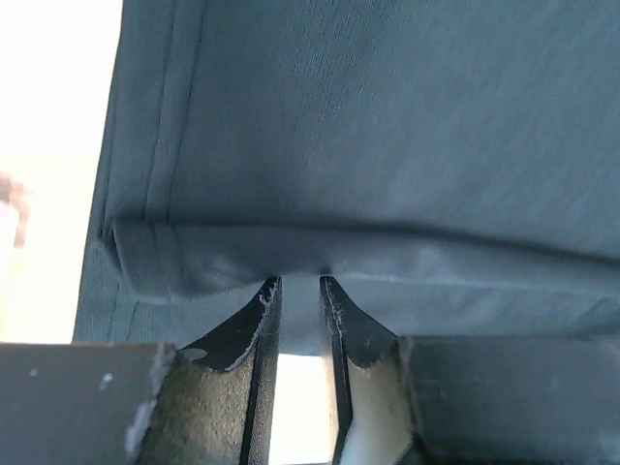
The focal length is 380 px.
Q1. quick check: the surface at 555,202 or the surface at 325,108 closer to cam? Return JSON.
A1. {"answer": "surface at 325,108"}

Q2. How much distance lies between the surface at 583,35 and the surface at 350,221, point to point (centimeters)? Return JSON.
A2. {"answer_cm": 9.5}

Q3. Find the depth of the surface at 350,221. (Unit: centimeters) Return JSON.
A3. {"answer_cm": 14.8}

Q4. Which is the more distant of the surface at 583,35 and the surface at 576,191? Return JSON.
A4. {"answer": "surface at 576,191"}

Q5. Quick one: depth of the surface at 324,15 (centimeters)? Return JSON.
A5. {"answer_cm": 9.6}

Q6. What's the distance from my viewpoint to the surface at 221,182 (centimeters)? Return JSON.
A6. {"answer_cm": 12.3}

